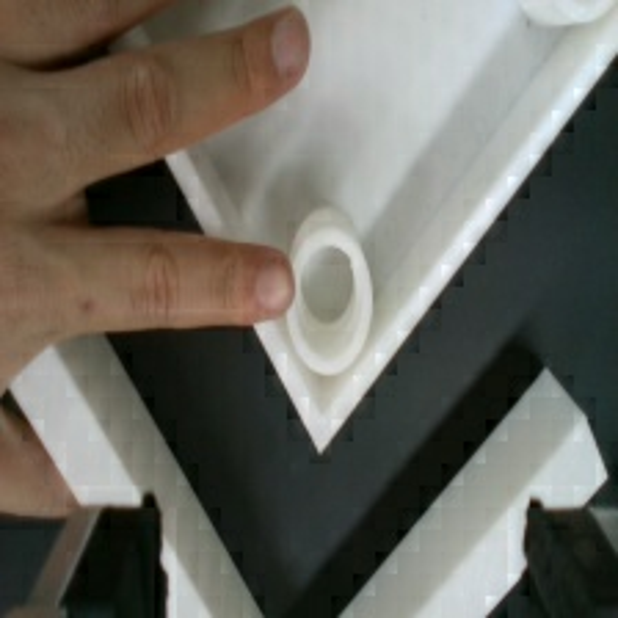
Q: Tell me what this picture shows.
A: A person's fingers touch a hollow round post in the corner of a white tray-like part, above white bars on a dark surface.
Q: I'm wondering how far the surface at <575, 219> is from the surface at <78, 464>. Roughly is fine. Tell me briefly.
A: Taking depth into account, the surface at <78, 464> and the surface at <575, 219> are 216 millimeters apart.
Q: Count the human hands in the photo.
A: One hand
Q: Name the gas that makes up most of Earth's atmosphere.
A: Nitrogen
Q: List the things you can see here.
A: A person's hand, a white tray-like part with hollow round posts, white angled bars, a dark surface and the gripper's dark fingertips.
